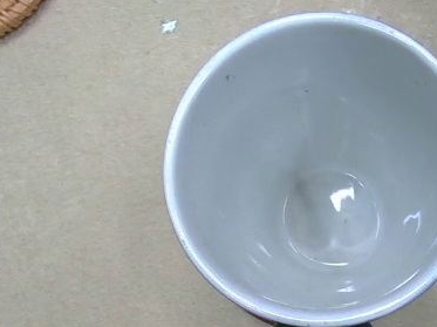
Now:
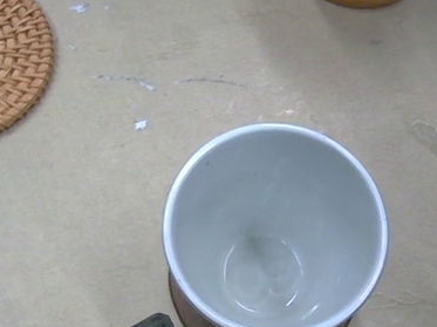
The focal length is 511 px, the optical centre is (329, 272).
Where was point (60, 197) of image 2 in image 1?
[76, 115]
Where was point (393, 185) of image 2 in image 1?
out of view
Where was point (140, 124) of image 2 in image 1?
[168, 26]
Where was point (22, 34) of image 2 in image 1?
out of view
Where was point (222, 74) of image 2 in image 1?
out of view
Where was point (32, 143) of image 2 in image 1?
[44, 48]
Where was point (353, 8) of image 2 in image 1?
out of view
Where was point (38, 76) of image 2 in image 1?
out of view
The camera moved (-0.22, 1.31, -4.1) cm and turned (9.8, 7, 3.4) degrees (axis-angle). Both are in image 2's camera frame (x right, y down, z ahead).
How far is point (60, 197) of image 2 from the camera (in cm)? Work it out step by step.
Same point in image 1: (76, 115)
Lens distortion: small
With the camera's turn undone = (76, 115) rotated by (-9.8, -7, -3.4) degrees = (-3, 217)
Shift in x = -3 − 60 = -63 px
Pixels from centre = -3 − 329 = -332 px
Depth = (focal length × move right − pixels from centre × move ahead) / shift = (511 × (-0.22) − (-332) × (-4.1)) / (-63) = (-112.42 − 1361.2) / (-63) = -1473.62 / (-63) = 23.4 cm
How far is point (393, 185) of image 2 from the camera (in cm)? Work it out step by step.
Same point in image 1: out of view, so can't triangulate
Depth by eye ≈ 26.9 cm
